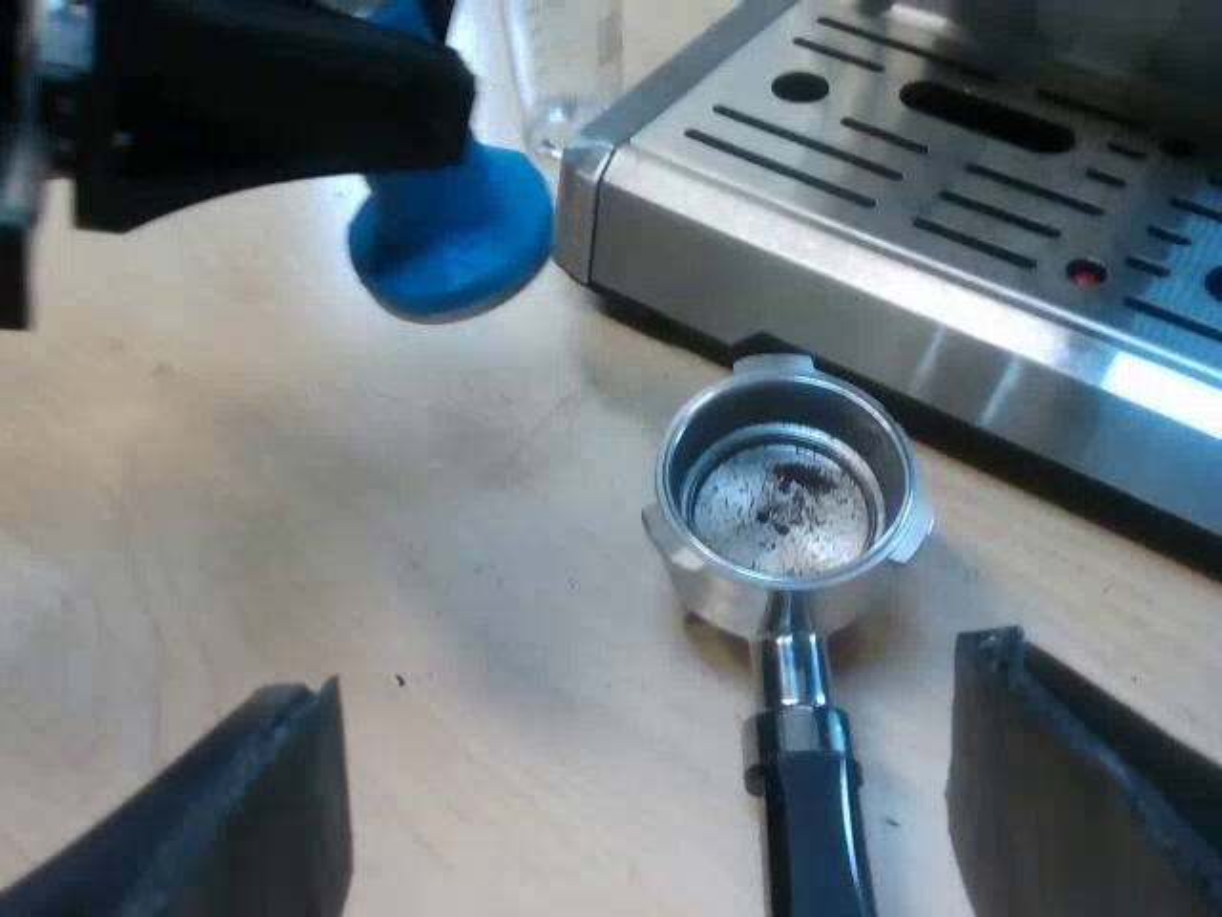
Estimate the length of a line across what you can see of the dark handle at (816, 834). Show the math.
Real span: about 2.0 cm
Edge pixels: (766, 839), (861, 831)
Apparent span = sqrt((861 - 766)^2 + (839 - 831)^2) = 95 px
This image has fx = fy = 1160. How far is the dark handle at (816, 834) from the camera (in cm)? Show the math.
Depth = focal length * real span / apparent span = 1160 * 2.0 / 95 = 24.4 cm
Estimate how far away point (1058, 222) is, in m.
0.329
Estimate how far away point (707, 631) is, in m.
0.314
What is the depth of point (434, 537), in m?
0.338
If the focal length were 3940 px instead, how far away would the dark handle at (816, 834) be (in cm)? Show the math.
Depth = focal length * real span / apparent span = 3940 * 2.0 / 95 = 82.9 cm
